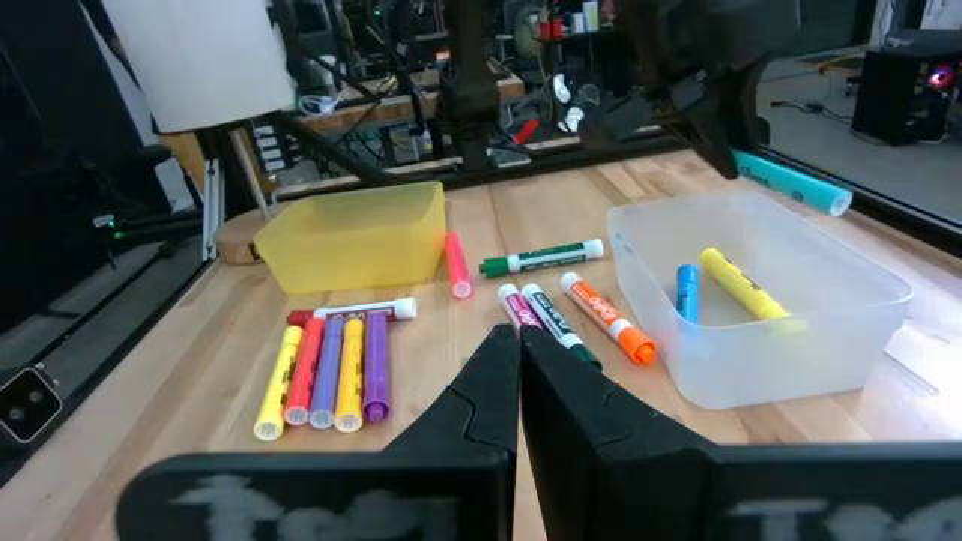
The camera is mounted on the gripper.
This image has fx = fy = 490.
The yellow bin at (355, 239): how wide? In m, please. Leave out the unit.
0.188
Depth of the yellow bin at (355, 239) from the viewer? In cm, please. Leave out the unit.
47.8
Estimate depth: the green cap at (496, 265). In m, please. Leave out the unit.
0.479
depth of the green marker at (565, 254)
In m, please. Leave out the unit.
0.478
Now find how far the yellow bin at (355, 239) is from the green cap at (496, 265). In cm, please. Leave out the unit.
14.0
